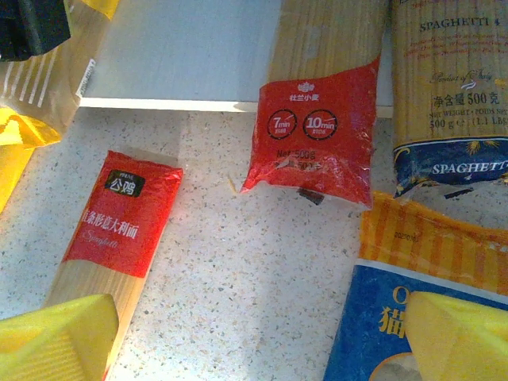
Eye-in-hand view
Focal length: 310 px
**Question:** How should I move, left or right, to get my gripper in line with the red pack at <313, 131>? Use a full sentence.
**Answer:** In this image, the red pack at <313, 131> sits on the gripper's right.

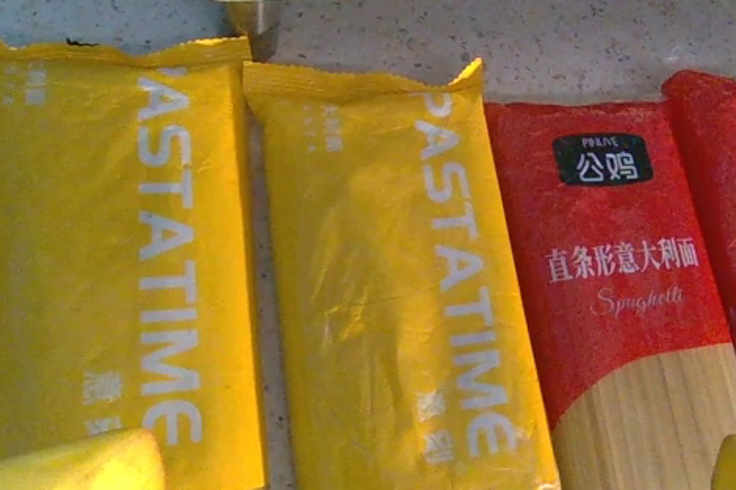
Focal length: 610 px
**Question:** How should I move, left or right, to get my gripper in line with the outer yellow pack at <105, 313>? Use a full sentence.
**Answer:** In this image, the outer yellow pack at <105, 313> sits on the gripper's left.

